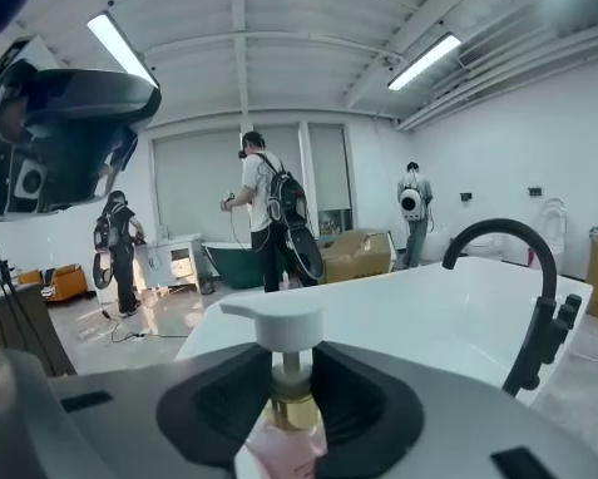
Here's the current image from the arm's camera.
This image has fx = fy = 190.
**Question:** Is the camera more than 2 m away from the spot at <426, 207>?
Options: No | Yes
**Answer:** Yes

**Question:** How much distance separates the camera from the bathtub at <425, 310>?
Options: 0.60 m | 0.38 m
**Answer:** 0.60 m

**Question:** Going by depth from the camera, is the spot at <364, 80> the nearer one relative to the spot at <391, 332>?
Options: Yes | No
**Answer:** No

